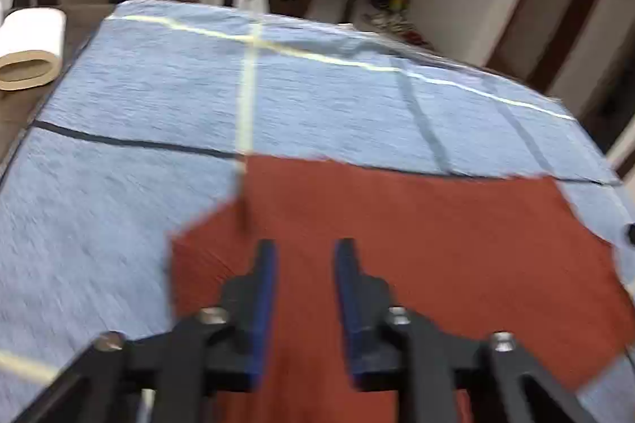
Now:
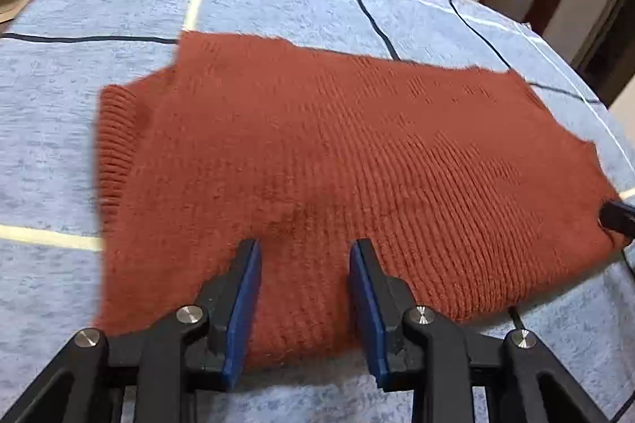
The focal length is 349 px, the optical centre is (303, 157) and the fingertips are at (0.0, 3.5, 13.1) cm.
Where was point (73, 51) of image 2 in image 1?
[121, 159]
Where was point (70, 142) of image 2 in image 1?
[138, 288]
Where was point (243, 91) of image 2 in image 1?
[314, 236]
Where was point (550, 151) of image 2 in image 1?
[575, 264]
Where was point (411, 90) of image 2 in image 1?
[460, 216]
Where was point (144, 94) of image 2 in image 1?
[215, 240]
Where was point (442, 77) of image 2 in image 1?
[487, 194]
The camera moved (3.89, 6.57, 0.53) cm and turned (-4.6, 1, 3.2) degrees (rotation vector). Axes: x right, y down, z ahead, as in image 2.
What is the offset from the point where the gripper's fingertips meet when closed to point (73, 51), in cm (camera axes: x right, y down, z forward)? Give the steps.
Same point in image 1: (121, 159)
Lens distortion: too large to triangulate
Estimated depth ≈ 19.7 cm
Right of the camera ≈ -16.0 cm
Down from the camera ≈ -7.4 cm
Offset = (right, down, depth) - fingertips = (-16.0, -7.4, 19.7) - (0.0, 3.5, 13.1) = (-16.0, -10.9, 6.6) cm
If I closed now, would that point be between the fingertips? no
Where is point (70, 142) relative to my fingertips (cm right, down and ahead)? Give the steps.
Same point in image 1: (138, 288)
Lens distortion: too large to triangulate
Estimated depth ≈ 15.3 cm
Right of the camera ≈ -12.2 cm
Down from the camera ≈ -0.8 cm
Offset = (right, down, depth) - fingertips = (-12.2, -0.8, 15.3) - (0.0, 3.5, 13.1) = (-12.2, -4.3, 2.2) cm
If I closed now, would that point be between the fingertips? no
